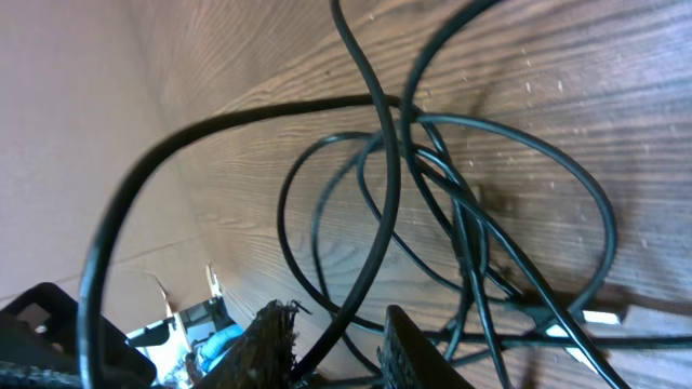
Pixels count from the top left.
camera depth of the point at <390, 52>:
8.2 in
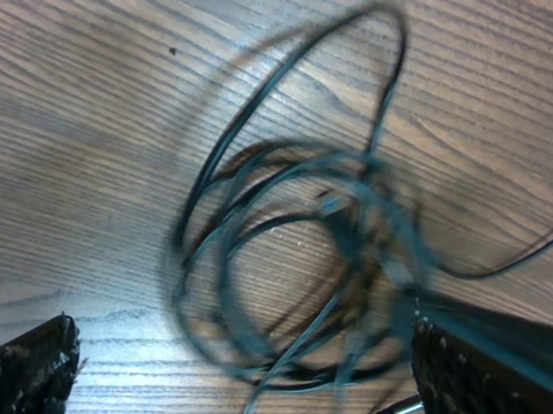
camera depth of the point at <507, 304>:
11.8 in
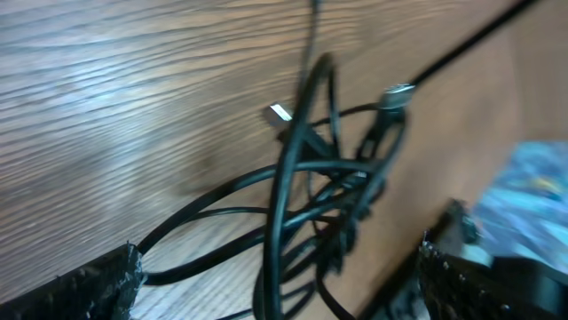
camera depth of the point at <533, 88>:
26.6 in
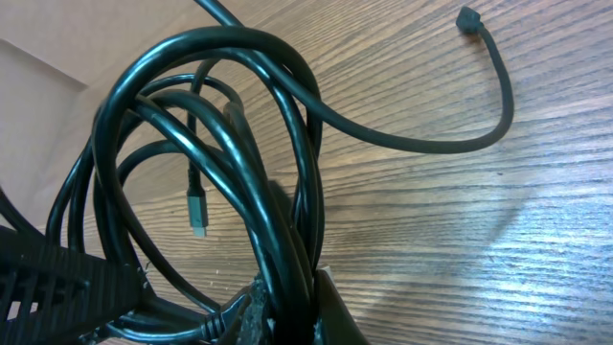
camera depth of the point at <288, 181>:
10.1 in
